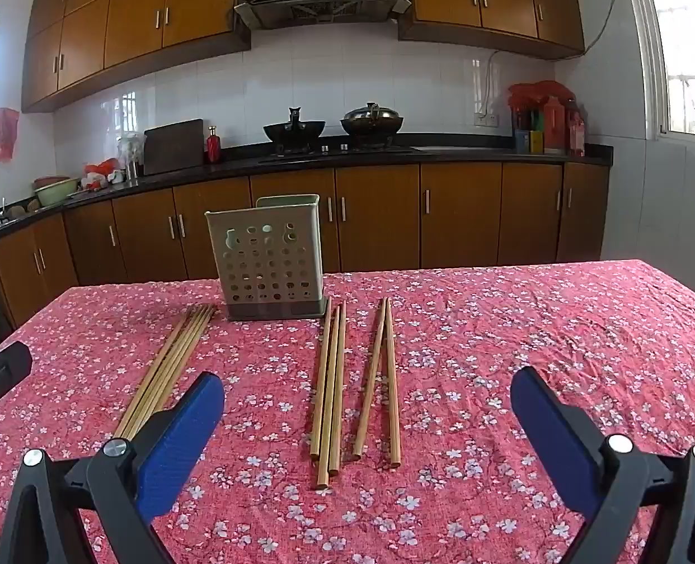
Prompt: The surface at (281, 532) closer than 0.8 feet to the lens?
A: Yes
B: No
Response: A

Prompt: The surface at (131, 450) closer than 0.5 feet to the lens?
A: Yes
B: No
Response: A

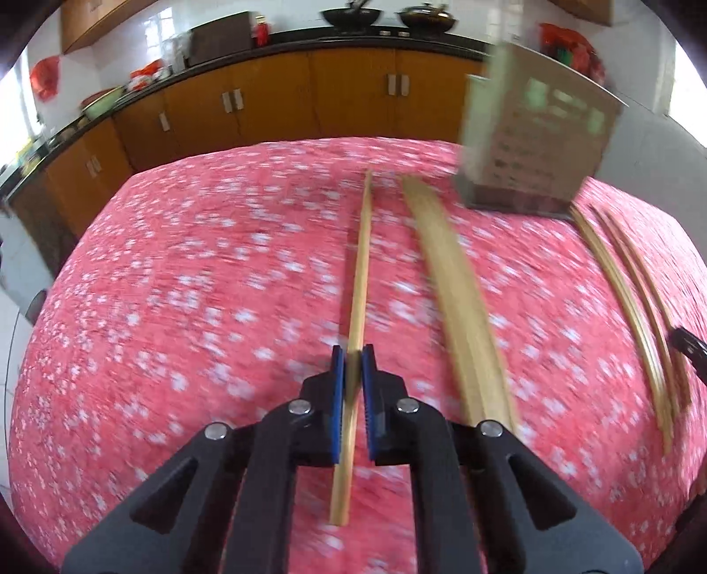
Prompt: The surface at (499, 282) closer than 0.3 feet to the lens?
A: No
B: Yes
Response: A

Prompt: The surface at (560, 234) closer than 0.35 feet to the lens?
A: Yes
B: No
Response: B

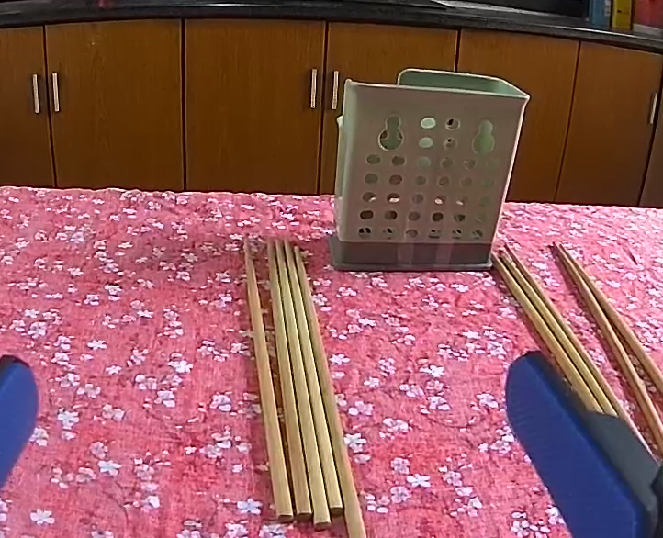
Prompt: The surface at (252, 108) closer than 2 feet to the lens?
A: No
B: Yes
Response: A

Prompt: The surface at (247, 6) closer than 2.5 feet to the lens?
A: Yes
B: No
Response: B

